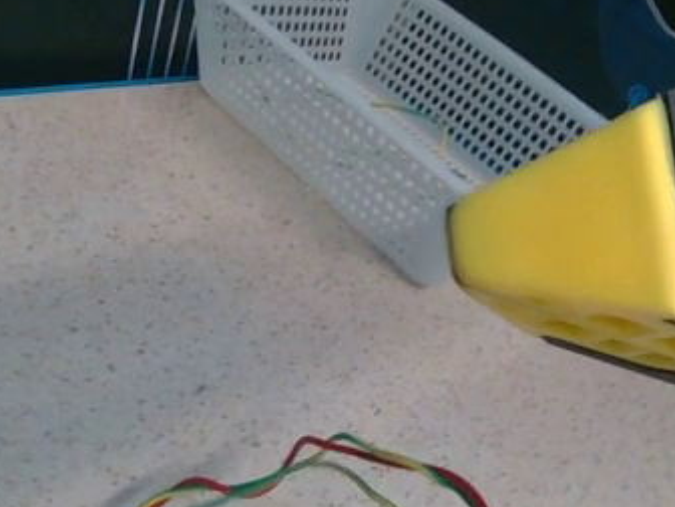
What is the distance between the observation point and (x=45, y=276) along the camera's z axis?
0.449 metres

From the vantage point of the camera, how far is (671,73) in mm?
665

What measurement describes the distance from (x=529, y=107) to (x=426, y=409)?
0.345 metres

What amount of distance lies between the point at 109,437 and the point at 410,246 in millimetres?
251

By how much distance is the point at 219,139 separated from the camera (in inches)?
24.75

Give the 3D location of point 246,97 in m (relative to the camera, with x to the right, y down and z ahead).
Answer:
(-0.070, -0.120, 0.629)

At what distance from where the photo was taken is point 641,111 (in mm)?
118

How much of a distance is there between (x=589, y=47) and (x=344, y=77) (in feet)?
0.778

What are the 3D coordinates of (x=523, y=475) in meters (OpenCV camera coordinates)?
(0.110, 0.132, 0.449)

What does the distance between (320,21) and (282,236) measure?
285mm

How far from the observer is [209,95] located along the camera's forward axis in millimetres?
672

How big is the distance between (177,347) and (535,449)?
0.224 metres

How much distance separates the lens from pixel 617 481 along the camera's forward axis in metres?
0.472

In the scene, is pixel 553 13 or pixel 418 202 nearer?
pixel 418 202

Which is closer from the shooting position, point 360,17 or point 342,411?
point 342,411

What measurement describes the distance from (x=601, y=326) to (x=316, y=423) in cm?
31.7

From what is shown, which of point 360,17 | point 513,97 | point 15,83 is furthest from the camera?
point 360,17

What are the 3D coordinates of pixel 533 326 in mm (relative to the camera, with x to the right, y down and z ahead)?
(36, 13, 140)

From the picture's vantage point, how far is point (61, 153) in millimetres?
545

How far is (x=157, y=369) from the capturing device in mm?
423

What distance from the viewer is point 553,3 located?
0.724 m

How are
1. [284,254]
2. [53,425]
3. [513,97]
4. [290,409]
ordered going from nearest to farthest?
[53,425]
[290,409]
[284,254]
[513,97]
